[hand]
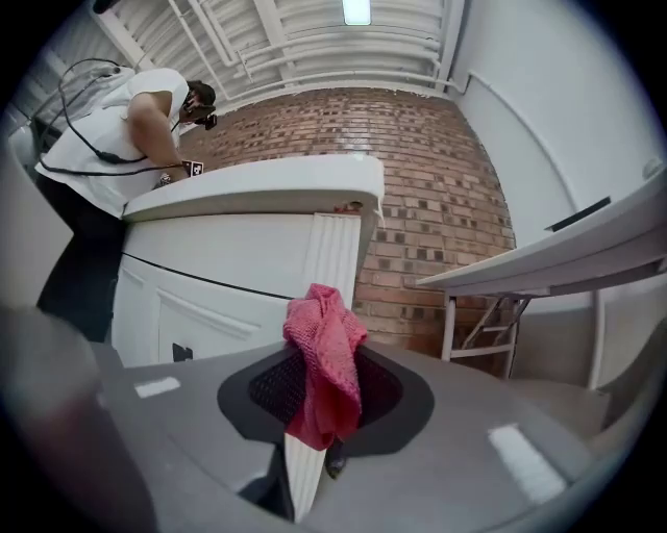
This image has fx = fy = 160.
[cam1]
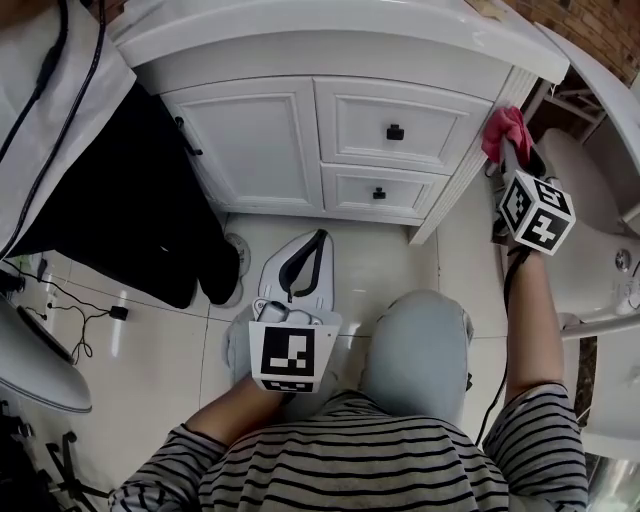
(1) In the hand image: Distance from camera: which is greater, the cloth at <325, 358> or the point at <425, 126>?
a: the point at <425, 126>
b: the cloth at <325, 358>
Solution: a: the point at <425, 126>
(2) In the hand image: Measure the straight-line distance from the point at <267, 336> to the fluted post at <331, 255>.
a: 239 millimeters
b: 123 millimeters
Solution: b: 123 millimeters
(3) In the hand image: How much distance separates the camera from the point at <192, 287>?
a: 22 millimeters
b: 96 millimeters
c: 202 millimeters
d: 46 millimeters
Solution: c: 202 millimeters
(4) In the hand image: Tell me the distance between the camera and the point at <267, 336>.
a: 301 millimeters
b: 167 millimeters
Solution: b: 167 millimeters
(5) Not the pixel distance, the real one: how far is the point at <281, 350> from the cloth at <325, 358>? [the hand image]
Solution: 25 millimeters
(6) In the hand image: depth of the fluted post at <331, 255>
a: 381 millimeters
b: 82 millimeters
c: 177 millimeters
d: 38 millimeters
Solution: c: 177 millimeters
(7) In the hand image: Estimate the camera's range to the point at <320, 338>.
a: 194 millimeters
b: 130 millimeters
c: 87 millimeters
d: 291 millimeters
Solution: c: 87 millimeters
